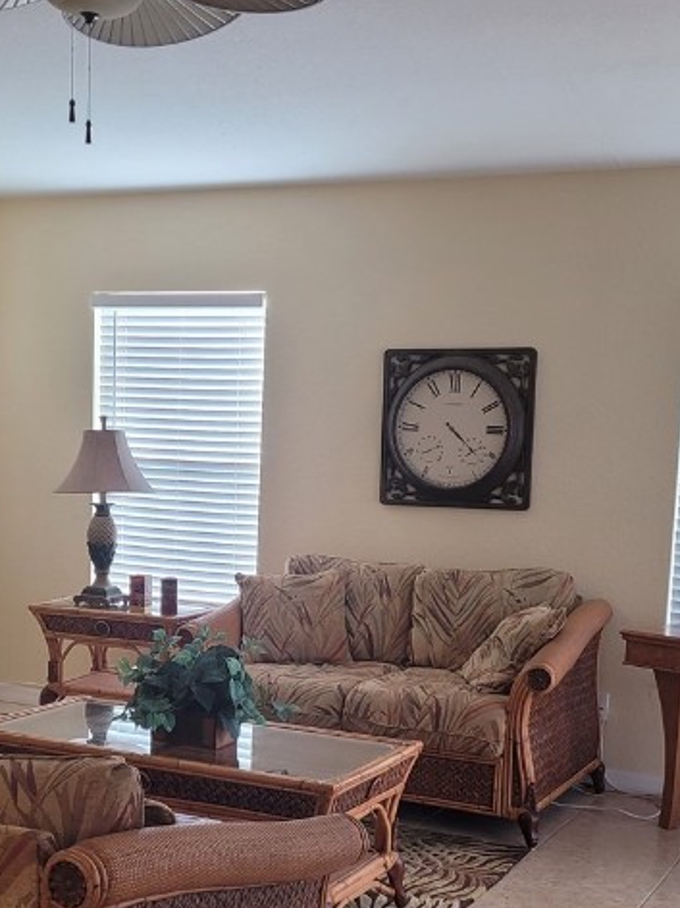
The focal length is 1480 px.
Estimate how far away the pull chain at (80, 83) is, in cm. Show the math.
Opposite edges: (83, 32), (83, 144)
Physical size ≈ 29.0 cm
Size in pixels = 144 - 32 = 112 px
Depth = focal length * physical size / size in pixels = 1480 * 29.0 / 112 = 383.2 cm
